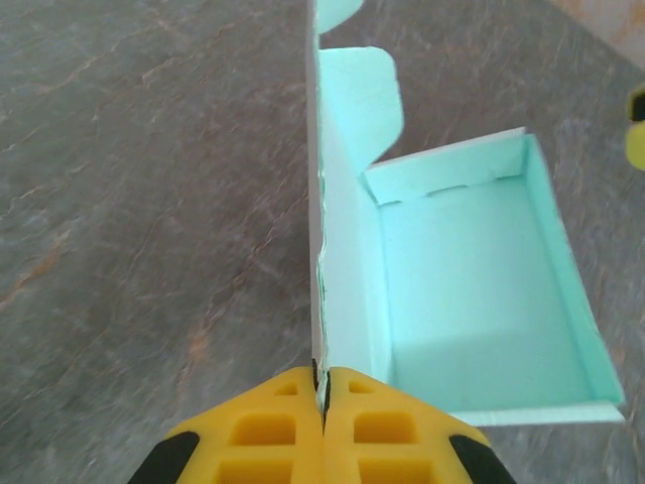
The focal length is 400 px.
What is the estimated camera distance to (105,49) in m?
0.304

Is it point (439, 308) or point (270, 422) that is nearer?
point (270, 422)

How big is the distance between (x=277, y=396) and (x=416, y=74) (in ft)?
1.184

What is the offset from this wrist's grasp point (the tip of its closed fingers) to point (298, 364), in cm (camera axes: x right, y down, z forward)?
(-1.2, 3.6, 13.7)

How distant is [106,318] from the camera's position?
0.220 metres

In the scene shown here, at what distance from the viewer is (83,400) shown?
0.657ft

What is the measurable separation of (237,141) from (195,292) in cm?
11.9

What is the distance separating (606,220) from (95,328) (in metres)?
0.393

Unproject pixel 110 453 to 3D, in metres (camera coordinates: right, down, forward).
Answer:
(-0.102, 0.103, 0.193)

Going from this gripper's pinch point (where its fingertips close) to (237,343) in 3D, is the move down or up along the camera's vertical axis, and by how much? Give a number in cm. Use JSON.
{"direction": "down", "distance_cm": 2.3}

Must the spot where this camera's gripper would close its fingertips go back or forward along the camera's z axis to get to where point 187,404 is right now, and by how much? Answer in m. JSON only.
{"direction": "forward", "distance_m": 0.116}

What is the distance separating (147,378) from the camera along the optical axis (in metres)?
0.211

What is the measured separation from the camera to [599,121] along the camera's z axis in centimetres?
39.5

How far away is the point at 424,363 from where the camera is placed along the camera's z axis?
0.775 ft

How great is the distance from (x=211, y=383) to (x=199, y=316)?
3.9 cm

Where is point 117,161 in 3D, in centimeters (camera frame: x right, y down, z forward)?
(-13.4, -5.4, 26.4)

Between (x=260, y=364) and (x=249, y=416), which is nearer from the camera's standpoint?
(x=249, y=416)

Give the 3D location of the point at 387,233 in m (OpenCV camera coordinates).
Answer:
(0.049, -0.007, 0.278)

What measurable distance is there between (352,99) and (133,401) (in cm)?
19.2

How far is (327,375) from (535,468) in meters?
0.224

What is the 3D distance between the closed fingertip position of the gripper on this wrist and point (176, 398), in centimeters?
14.7

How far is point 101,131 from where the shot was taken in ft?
0.891

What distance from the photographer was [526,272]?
0.804 feet

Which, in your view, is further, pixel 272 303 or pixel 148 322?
pixel 272 303

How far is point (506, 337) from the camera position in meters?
0.232

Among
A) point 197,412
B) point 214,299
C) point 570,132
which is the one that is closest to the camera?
point 197,412

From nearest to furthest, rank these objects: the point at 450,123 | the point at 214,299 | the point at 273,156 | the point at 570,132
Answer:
the point at 214,299 < the point at 273,156 < the point at 450,123 < the point at 570,132
